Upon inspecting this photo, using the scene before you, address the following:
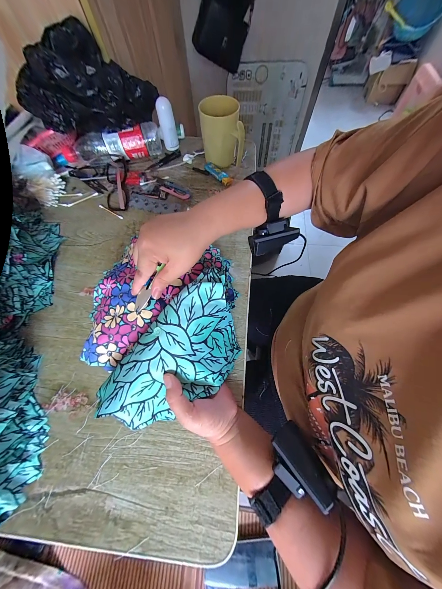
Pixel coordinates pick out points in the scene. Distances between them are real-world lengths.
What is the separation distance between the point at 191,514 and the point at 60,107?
71.0cm

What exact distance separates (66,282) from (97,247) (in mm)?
88

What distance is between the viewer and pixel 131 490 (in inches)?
9.93

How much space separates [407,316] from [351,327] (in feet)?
0.146

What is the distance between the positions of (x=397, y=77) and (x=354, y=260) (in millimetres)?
2794

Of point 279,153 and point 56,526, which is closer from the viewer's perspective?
point 56,526

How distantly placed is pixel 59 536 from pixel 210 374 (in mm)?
263

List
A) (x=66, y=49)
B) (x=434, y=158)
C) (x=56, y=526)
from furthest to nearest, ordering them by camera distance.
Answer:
(x=66, y=49) → (x=56, y=526) → (x=434, y=158)

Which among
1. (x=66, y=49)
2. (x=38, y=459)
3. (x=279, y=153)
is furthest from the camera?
(x=279, y=153)

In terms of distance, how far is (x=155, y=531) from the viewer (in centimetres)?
23.7

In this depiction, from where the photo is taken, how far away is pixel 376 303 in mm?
173

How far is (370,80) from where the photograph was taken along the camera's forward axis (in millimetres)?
1791

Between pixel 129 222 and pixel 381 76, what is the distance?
2.741 metres

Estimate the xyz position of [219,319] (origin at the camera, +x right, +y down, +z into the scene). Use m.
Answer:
(-0.002, 0.033, 0.254)

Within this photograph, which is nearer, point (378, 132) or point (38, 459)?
point (378, 132)

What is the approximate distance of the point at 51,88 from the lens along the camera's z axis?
360 mm

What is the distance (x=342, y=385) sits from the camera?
19.3cm

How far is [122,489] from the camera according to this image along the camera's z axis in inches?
9.94

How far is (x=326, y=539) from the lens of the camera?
18.0 cm

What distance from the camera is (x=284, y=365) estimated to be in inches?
12.54

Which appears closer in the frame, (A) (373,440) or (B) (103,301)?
(A) (373,440)

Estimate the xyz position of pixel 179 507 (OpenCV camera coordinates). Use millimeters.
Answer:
(-52, 267, 246)

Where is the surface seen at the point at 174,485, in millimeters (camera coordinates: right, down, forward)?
(-60, 247, 253)
